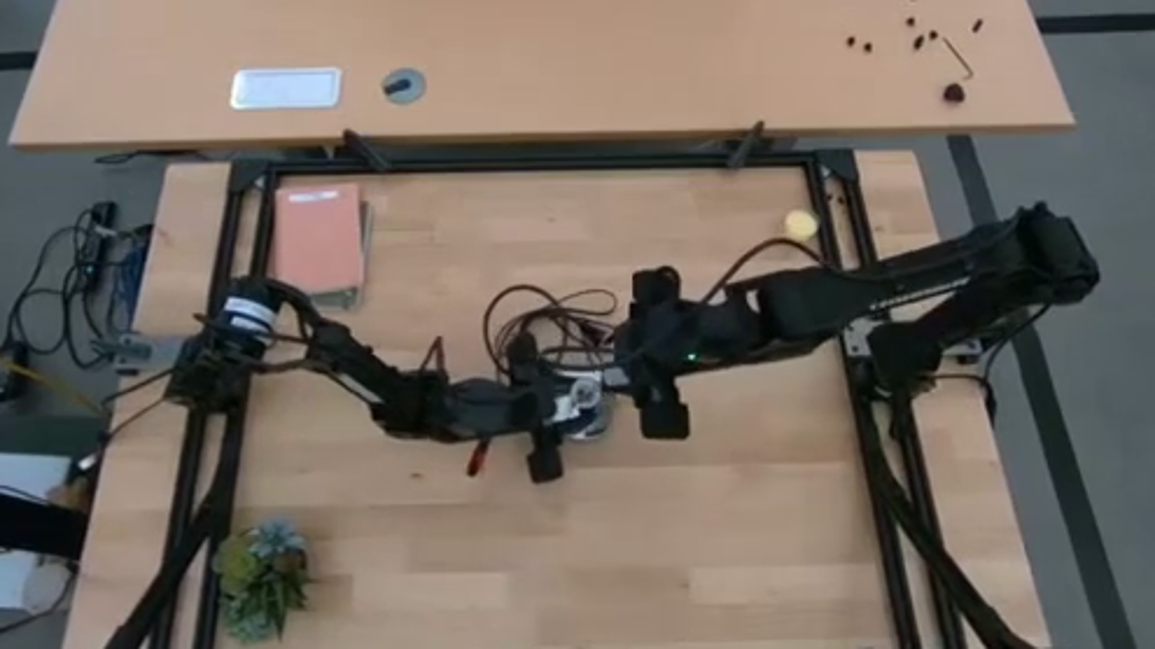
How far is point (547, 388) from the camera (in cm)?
88.9
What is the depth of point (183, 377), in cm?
88.0
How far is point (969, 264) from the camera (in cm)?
65.8
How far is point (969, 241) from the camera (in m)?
0.67
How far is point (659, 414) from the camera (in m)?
0.79
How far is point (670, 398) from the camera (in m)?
0.81
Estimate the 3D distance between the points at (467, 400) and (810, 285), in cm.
38.4
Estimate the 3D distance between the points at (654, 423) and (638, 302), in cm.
13.5
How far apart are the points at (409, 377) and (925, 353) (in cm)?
60.5
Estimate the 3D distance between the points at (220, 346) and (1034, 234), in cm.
77.0
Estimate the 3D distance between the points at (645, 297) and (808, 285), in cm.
18.8
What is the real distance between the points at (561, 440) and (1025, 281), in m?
0.53
